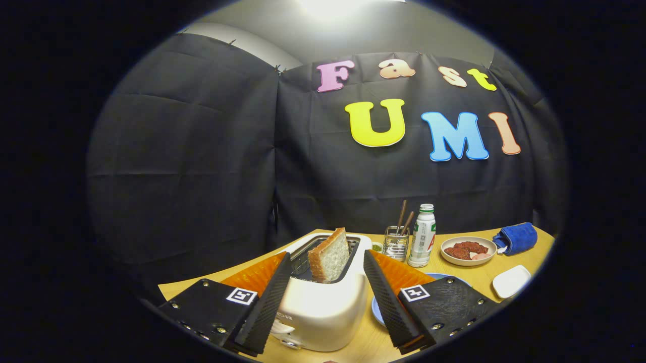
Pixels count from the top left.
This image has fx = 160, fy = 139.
The distance from the camera to the point at (276, 220) comes out to 89.9 cm.
From the viewpoint of this photo, the point at (323, 200) is 79.2 cm away.
Going straight from the point at (327, 231) to the point at (365, 167) covers 38.5 cm.
